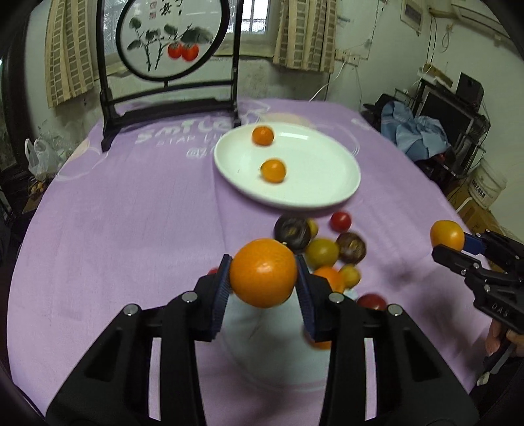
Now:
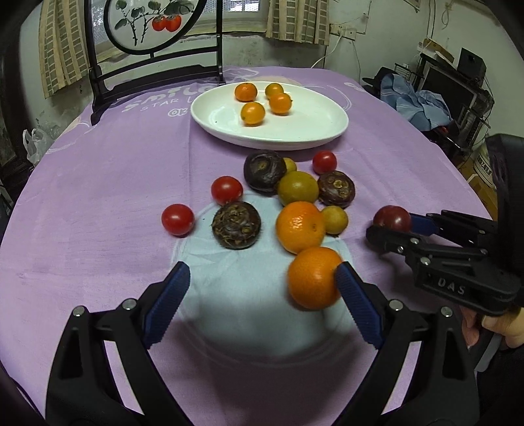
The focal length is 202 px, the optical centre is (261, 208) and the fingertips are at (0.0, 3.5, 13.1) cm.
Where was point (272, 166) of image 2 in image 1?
[301, 233]
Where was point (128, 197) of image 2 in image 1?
[160, 251]
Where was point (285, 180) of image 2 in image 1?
[313, 246]
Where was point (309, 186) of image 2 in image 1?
[333, 250]
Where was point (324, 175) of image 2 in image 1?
[342, 236]
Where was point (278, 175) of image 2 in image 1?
[306, 240]
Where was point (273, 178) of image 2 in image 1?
[302, 243]
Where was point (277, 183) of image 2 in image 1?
[306, 248]
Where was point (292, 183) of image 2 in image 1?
[320, 249]
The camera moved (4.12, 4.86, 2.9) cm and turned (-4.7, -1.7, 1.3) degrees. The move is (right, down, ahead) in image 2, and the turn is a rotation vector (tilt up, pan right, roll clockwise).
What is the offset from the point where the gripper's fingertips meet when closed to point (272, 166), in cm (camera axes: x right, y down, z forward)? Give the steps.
Same point in image 1: (301, 233)
Lens distortion: small
Without the rotation = (301, 233) rotated by (4.7, 1.7, -1.3) degrees = (307, 215)
Disparity in y = 215 − 166 = 49 px
Pixels from centre = 215 − 208 = 7 px
Depth = (focal length × move down − pixels from centre × move ahead) / disparity = (202 × 4.86 − 7 × 2.9) / 49 = (981.72 − 20.3) / 49 = 961.42 / 49 = 19.6 cm
Right of the camera = (x − centre x) × depth / focal length = (272 − 261) × 19.6 / 202 = 1.1 cm
Down from the camera = (y − centre y) × depth / focal length = (166 − 208) × 19.6 / 202 = -4.1 cm
From the fingertips = (right, down, depth) − fingertips = (1.1, -4.1, 19.6) − (0.0, 3.5, 13.1) = (1.1, -7.6, 6.5) cm
If I closed now, would that point be between the fingertips? no
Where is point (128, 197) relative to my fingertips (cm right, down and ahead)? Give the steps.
Same point in image 1: (160, 251)
Lens distortion: too large to triangulate
Depth ≈ 19.4 cm
Right of the camera ≈ -15.3 cm
Down from the camera ≈ -1.3 cm
From the fingertips = (right, down, depth) − fingertips = (-15.3, -1.3, 19.4) − (0.0, 3.5, 13.1) = (-15.3, -4.8, 6.3) cm
If I closed now, would that point be between the fingertips? no
